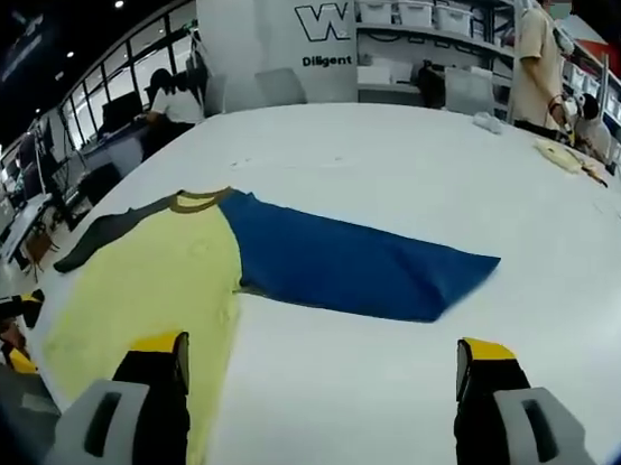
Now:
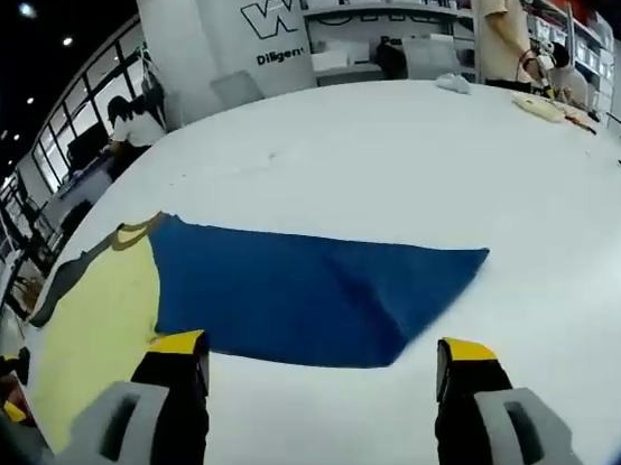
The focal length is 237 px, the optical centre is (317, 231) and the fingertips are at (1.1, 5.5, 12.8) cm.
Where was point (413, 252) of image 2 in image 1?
[447, 251]
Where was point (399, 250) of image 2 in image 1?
[437, 248]
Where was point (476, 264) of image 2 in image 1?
[489, 268]
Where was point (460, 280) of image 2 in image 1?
[476, 277]
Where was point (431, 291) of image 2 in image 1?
[452, 282]
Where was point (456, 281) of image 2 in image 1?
[474, 277]
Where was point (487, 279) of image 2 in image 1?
[495, 281]
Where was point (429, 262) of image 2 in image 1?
[457, 261]
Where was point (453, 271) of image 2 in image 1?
[472, 270]
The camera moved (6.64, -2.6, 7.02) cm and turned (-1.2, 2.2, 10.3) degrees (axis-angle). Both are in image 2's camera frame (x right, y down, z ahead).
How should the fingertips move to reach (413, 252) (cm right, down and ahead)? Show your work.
Match in image 1: (447, 251)
Lens distortion: significant, but it mostly cancels in the depth
Without the rotation = (447, 251) rotated by (1.2, -2.2, -10.3) degrees = (436, 223)
Disparity in y = 223 - 252 = -29 px
Pixels from centre = 223 - 231 = -8 px
Depth = (focal length · move down - pixels from centre · move ahead) / disparity = (237 · (-2.6) - (-8) · 7.02) / (-29) = (-616.2 - (-56.16)) / (-29) = -560.04 / (-29) = 19.3 cm
Right of the camera ≈ 8.3 cm
Down from the camera ≈ 1.9 cm
From the fingertips = (right, down, depth) - fingertips = (8.3, 1.9, 19.3) - (1.1, 5.5, 12.8) = (7.2, -3.6, 6.5) cm
If I closed now, would that point be between the fingertips? no
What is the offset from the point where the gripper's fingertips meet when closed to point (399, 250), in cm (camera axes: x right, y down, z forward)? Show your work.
Match in image 1: (437, 248)
Lens distortion: too large to triangulate
Estimated depth ≈ 19.3 cm
Right of the camera ≈ 7.0 cm
Down from the camera ≈ 1.6 cm
From the fingertips = (right, down, depth) - fingertips = (7.0, 1.6, 19.3) - (1.1, 5.5, 12.8) = (5.9, -3.9, 6.5) cm
If I closed now, would that point be between the fingertips? no
